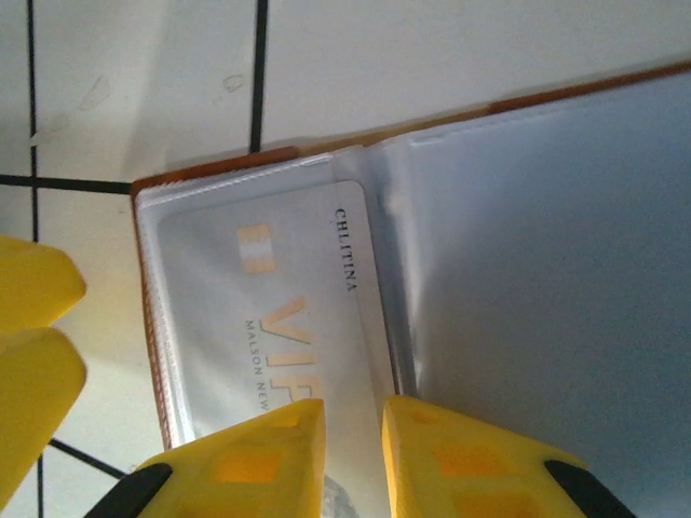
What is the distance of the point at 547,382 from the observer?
3.40 inches

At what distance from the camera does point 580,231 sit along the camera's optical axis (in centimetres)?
8.1

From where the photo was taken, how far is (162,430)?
0.14 meters

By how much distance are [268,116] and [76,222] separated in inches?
3.40

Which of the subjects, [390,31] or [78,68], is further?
[78,68]

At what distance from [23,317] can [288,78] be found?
0.10 metres

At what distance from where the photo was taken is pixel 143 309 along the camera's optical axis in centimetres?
13.5

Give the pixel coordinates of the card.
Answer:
(270, 313)

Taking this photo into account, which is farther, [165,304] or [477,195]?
[165,304]

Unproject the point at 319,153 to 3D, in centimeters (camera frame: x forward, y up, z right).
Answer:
(10.4, 2.7, -0.6)

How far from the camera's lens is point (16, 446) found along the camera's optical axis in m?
0.08

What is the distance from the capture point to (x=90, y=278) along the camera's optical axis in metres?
0.15

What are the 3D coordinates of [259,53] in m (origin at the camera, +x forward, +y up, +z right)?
(0.109, 0.054, -0.022)

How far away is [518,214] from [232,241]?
0.07 m

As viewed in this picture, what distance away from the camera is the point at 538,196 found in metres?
0.08

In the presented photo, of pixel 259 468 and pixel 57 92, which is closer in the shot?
pixel 259 468

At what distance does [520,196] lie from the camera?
0.280ft

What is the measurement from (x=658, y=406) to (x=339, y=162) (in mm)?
79
